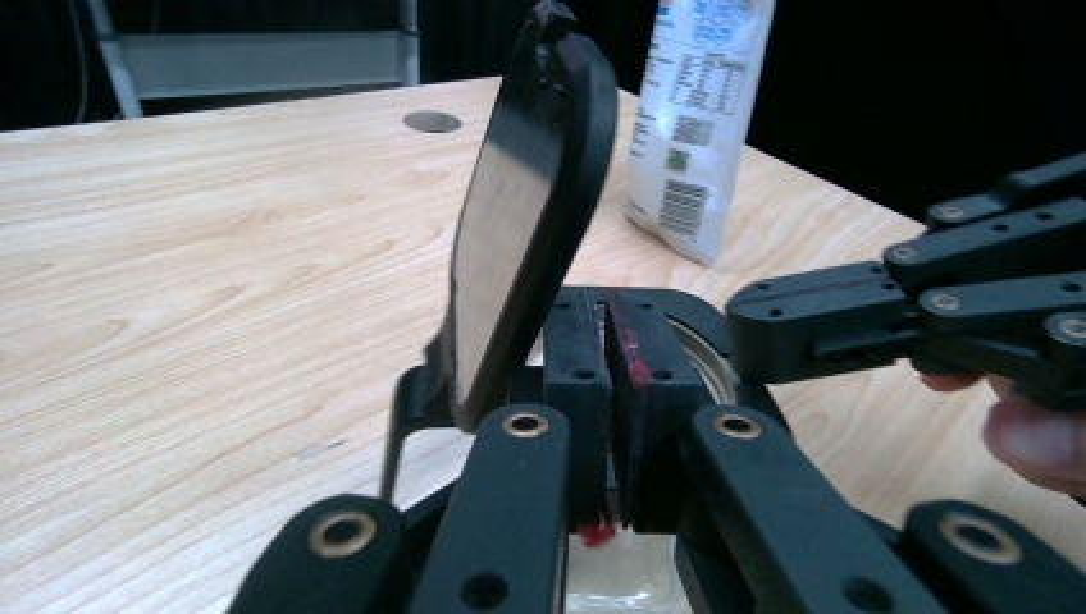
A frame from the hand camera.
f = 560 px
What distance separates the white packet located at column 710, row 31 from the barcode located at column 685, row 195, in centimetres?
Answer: about 8.9 centimetres
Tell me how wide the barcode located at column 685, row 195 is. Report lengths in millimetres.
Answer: about 25 millimetres
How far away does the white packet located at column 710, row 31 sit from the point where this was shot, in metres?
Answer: about 0.296 metres
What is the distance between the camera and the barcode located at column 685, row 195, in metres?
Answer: about 0.336 metres
